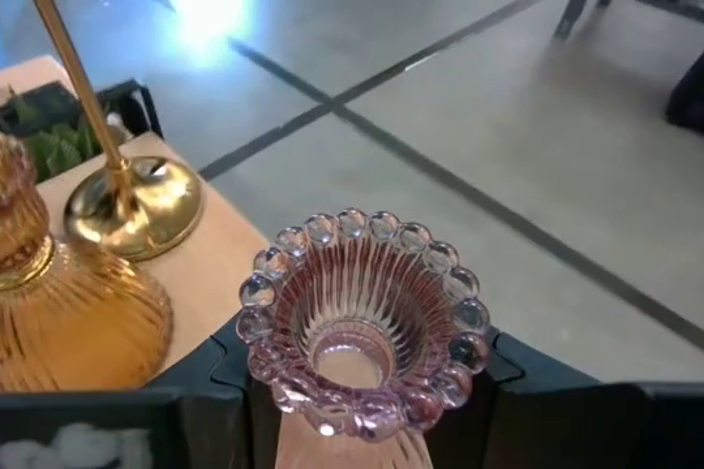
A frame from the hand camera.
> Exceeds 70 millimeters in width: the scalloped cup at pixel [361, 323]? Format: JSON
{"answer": false}
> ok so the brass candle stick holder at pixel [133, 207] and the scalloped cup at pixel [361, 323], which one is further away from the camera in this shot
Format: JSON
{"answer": "brass candle stick holder"}
